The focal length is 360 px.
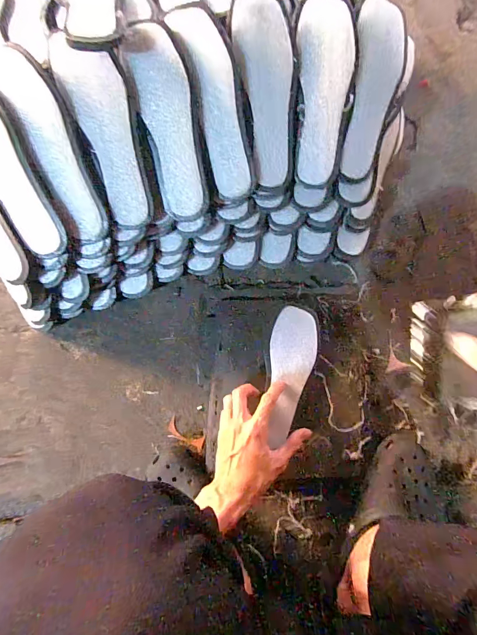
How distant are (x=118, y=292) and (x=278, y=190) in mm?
303

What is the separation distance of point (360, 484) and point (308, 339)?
233 millimetres

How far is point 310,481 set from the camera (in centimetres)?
55.7

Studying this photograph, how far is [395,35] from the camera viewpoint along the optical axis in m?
0.467

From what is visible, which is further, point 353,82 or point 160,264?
point 160,264

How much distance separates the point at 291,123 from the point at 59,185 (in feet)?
1.020

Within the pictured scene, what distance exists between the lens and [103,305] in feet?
1.956

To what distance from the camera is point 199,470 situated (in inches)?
21.60

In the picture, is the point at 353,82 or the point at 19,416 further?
the point at 19,416

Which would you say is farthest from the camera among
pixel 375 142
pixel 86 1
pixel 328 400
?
pixel 328 400

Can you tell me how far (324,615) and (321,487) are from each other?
6.25 inches

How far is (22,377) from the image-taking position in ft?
2.012

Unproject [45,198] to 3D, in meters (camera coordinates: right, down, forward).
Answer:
(-0.236, -0.146, 0.436)

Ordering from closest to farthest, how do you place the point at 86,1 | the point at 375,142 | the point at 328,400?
the point at 86,1 < the point at 375,142 < the point at 328,400

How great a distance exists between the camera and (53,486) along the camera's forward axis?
1.882 feet

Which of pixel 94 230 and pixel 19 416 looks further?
pixel 19 416

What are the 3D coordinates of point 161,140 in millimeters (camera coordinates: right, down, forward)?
(-99, -227, 456)

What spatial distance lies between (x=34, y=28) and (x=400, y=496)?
2.665 feet

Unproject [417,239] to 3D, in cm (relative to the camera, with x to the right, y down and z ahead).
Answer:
(32.9, -14.4, 65.3)

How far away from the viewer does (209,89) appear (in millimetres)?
443

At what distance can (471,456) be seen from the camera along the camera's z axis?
0.578 metres

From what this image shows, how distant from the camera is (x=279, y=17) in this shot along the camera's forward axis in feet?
1.428

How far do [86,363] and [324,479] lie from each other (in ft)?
1.431
